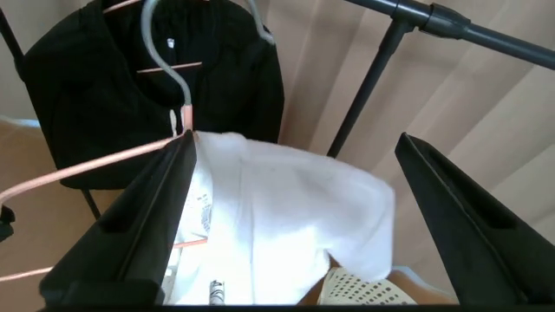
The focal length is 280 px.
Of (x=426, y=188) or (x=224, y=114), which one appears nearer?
(x=426, y=188)

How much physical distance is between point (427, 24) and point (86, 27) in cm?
45.8

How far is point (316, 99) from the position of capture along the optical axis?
800 mm

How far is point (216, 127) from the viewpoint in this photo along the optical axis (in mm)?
596

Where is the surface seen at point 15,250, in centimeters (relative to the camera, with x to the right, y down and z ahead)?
(-95.0, 35.1, 102.2)

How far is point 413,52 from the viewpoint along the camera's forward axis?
0.646 metres

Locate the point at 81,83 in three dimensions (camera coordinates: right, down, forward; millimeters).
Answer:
(-309, -114, 448)

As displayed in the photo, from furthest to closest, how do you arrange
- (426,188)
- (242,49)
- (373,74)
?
(242,49)
(373,74)
(426,188)

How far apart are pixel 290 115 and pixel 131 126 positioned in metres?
0.463

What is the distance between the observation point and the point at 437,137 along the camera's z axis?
2.720 ft

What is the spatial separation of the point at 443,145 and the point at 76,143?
94.9 centimetres

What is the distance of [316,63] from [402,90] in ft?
0.776

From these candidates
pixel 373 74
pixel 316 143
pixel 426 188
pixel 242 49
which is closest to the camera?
pixel 426 188

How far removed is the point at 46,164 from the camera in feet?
4.146

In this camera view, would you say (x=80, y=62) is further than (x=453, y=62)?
No

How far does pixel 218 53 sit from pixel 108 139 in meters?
0.278

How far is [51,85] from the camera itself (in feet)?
1.440

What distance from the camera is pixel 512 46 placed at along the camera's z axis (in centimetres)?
32.2

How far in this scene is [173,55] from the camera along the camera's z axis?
0.503m

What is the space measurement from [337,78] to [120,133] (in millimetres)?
526

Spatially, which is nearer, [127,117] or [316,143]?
[127,117]

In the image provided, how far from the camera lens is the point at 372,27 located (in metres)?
0.613

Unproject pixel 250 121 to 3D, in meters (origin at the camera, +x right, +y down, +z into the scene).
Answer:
(-0.057, -0.077, 0.658)
